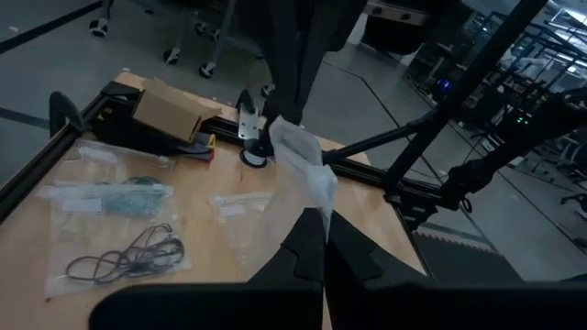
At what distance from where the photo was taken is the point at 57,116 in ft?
1.747

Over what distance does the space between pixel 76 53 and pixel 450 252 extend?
298.6cm

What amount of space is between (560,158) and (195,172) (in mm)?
6346

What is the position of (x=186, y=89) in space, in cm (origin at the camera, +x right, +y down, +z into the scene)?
(-85.1, -61.1, 231.4)

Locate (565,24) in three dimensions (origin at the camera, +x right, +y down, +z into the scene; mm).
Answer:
(3928, -2085, 4284)

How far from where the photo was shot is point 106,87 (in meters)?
0.637

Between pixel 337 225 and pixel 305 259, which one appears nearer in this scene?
pixel 305 259

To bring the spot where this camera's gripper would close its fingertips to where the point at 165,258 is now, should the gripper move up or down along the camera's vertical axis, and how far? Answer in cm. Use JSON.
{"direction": "down", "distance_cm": 10.9}

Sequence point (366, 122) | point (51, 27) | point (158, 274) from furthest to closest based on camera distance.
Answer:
point (366, 122), point (51, 27), point (158, 274)

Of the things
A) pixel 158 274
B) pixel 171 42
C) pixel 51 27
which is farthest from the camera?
pixel 171 42

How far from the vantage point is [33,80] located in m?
1.683

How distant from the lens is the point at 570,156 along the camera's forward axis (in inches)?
190.32

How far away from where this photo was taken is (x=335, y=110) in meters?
3.362

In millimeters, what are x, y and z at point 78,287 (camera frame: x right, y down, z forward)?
(-255, 141, 345)

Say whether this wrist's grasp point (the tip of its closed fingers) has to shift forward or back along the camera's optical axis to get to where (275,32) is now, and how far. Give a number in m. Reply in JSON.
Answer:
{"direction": "forward", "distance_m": 0.050}

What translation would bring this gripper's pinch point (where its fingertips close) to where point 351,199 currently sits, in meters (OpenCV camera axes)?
(0.131, 0.061, 0.634)

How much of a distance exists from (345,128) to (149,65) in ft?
6.164

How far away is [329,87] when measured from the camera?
3.967 meters

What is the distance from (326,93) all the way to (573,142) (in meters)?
4.368

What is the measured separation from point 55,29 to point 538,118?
9.757ft

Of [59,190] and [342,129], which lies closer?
[59,190]

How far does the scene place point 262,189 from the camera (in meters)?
0.626

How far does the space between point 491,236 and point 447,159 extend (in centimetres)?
134.4

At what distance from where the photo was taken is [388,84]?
527.4 cm

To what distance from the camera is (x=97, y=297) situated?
0.345 meters

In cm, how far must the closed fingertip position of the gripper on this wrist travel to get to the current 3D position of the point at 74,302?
36.8

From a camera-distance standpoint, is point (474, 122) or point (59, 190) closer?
point (59, 190)
